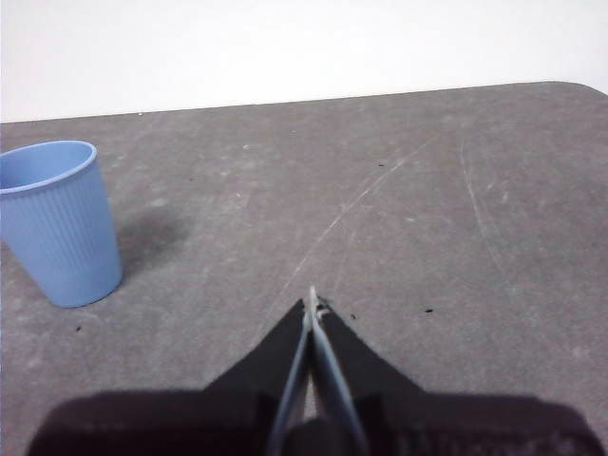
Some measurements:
Seen from the camera, pixel 87,370 lies at a depth of 27.2 cm.
Seen from the camera, pixel 438,389 lies at a depth of 24.3 cm.
Seen from the camera, pixel 97,324 lies at a depth of 30.6 cm.
